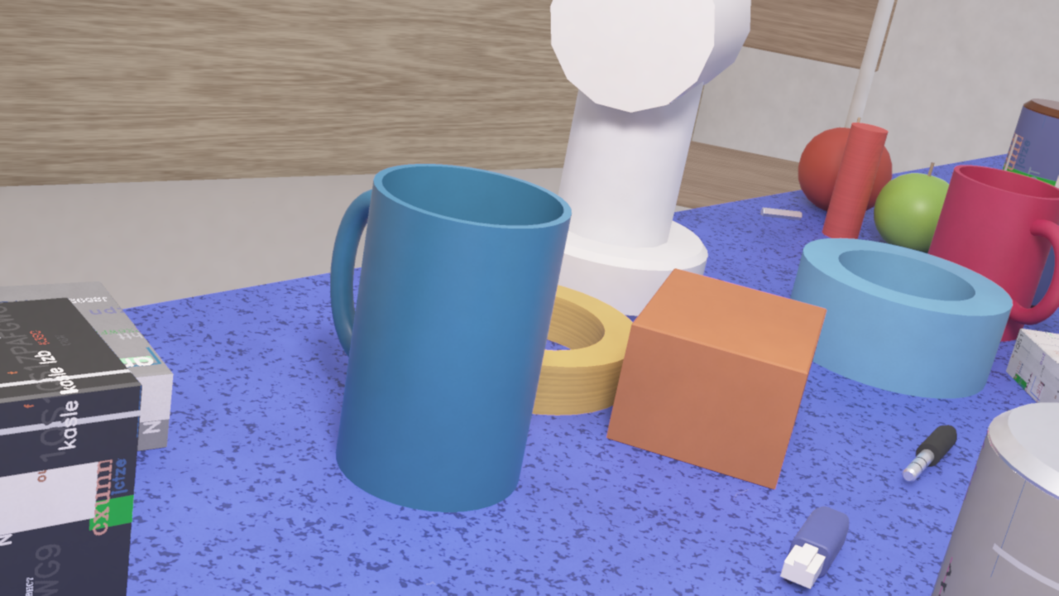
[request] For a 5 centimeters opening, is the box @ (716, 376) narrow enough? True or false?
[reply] false
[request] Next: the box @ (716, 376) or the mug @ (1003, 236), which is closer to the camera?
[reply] the box
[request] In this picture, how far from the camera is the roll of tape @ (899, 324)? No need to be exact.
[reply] 64 centimeters
